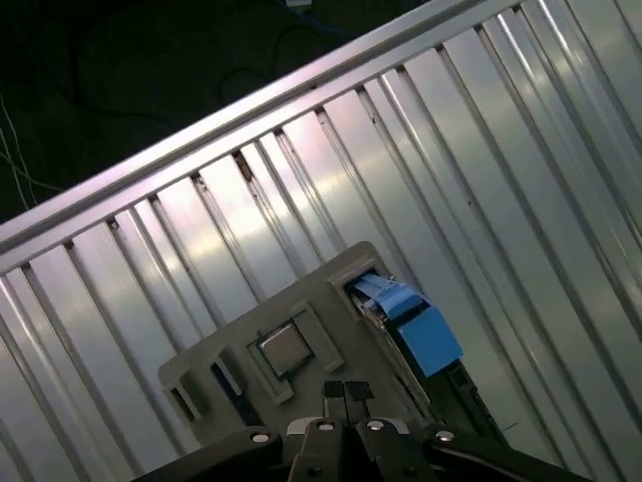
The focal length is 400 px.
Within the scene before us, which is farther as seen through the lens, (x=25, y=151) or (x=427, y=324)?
(x=25, y=151)

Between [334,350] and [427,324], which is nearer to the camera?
[427,324]

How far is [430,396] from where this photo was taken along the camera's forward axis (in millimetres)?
184

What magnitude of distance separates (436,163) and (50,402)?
384 mm

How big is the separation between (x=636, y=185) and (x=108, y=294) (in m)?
0.47

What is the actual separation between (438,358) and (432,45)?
0.28 m

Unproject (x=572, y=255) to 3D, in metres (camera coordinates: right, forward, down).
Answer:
(0.224, 0.348, 0.009)

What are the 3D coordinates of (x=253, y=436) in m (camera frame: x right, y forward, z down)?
(-0.018, 0.110, 0.053)

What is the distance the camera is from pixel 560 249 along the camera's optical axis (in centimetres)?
34.8

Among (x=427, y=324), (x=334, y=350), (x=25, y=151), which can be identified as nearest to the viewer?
(x=427, y=324)

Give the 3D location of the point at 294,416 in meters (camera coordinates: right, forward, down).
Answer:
(-0.020, 0.326, 0.140)

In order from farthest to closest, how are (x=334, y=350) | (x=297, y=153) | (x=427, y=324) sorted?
(x=297, y=153)
(x=334, y=350)
(x=427, y=324)

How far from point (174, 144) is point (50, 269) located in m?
0.15

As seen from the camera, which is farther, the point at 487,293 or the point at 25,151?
the point at 25,151

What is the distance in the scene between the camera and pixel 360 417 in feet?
0.42

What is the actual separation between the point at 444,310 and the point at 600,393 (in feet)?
0.52

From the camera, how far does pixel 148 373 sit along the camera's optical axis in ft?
1.09

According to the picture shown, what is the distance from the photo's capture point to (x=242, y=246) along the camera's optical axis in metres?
0.34

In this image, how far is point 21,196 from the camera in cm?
114.8

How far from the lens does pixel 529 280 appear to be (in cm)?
34.6

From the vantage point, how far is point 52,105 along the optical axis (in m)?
1.15

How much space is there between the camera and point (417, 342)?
7.04 inches

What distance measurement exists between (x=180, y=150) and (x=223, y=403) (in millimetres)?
213
